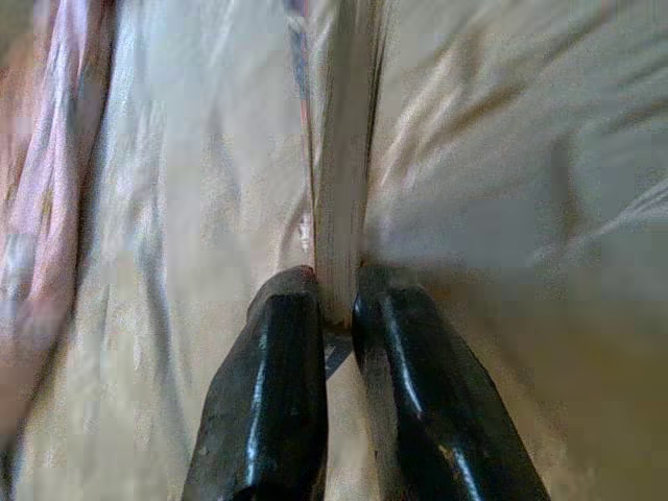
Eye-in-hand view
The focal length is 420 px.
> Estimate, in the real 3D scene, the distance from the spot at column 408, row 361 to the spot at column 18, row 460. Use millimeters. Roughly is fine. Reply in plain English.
I get 800 millimeters.
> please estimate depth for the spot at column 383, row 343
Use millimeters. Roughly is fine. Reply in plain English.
70 millimeters or so.
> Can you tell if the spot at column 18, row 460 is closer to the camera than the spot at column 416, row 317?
Nope.
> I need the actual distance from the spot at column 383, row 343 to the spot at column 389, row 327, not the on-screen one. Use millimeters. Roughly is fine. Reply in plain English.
It's about 3 millimeters.
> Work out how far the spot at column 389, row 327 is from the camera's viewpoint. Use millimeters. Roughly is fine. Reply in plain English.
Roughly 70 millimeters.
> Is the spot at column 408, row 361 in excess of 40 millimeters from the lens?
Yep.
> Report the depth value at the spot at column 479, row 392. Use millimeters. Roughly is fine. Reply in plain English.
About 62 millimeters from the camera.
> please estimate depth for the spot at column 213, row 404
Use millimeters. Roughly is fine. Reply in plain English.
About 66 millimeters from the camera.
